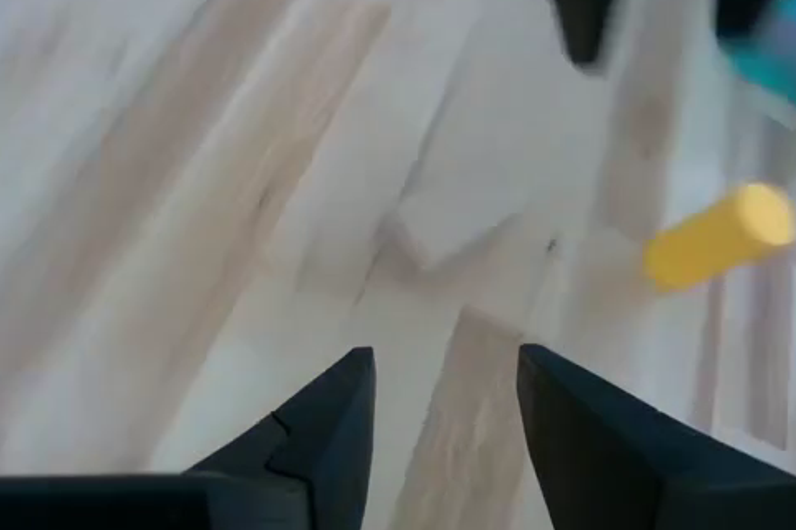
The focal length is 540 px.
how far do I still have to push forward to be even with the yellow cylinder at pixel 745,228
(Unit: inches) The yellow cylinder at pixel 745,228: 4.6in.
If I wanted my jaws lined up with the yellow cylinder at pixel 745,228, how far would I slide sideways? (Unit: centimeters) My estimate is 13.4cm to the right.
